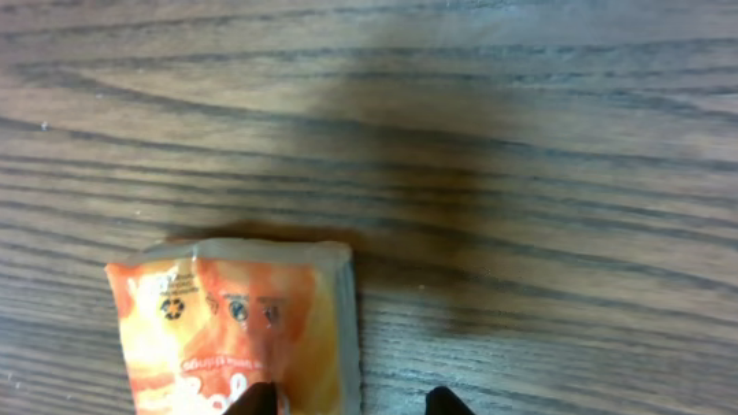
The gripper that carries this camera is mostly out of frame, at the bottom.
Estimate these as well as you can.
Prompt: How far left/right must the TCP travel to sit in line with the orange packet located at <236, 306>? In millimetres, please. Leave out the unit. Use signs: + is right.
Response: -26

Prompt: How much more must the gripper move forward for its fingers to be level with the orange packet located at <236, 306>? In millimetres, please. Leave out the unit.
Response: 11

